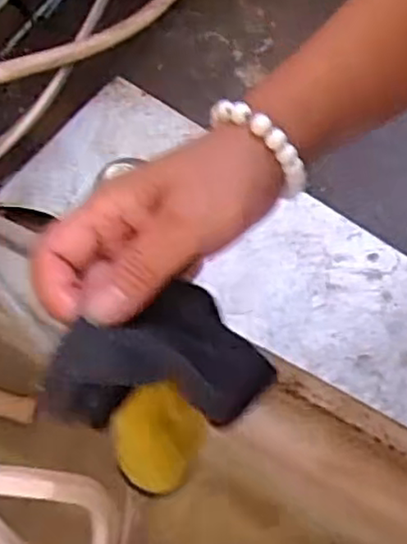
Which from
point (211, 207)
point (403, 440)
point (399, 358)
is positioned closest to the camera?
point (211, 207)

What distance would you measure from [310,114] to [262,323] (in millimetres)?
467

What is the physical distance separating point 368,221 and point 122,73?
1.436ft

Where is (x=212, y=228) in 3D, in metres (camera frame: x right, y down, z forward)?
(0.005, -0.022, 0.311)

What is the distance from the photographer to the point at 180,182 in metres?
0.312

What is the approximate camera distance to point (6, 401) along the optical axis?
77.5 cm

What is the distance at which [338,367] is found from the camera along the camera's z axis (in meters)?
0.743

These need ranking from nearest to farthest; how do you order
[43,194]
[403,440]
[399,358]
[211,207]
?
1. [211,207]
2. [403,440]
3. [399,358]
4. [43,194]

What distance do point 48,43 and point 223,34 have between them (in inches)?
12.24

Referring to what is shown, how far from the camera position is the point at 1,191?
3.040 ft

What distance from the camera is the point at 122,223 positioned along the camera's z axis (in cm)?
32.2

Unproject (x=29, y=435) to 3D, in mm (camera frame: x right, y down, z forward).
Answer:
(-180, 167, 788)

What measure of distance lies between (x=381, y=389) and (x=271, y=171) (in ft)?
1.510

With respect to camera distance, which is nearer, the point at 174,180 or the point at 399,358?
the point at 174,180

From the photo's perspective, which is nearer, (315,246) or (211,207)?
(211,207)

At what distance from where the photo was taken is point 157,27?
995 mm

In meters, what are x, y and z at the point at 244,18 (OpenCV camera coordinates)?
(0.062, -0.400, 0.988)

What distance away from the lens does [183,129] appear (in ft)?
2.962

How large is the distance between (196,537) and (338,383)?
207mm

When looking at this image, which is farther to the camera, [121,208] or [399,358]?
[399,358]

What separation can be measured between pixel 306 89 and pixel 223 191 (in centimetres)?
7.3

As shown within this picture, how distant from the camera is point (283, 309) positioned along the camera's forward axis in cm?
77.8

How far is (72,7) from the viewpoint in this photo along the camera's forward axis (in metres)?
1.120
